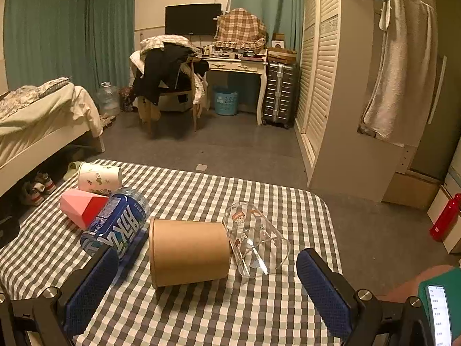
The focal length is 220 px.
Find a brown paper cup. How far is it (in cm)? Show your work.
Position in the image: (186, 251)
Endpoints: (149, 252), (230, 252)
Span in pixels = 230 - 149 = 81 px
Physical span ≈ 8.8 cm
Distance from the camera = focal length * physical span / span in pixels = 220 * 8.8 / 81 = 23.9 cm
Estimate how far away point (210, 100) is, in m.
2.614
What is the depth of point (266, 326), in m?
0.207
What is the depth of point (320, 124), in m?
1.326
